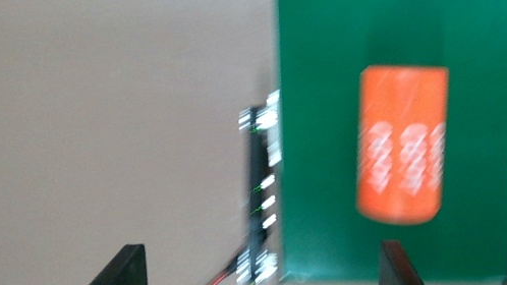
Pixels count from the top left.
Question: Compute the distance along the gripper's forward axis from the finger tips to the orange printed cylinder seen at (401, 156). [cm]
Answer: 4.7 cm

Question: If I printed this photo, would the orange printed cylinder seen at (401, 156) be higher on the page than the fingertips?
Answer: Yes

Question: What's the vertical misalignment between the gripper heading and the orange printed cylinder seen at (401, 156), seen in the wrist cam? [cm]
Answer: Up by 3.0 cm

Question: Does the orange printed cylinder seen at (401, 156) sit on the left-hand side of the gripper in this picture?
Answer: No

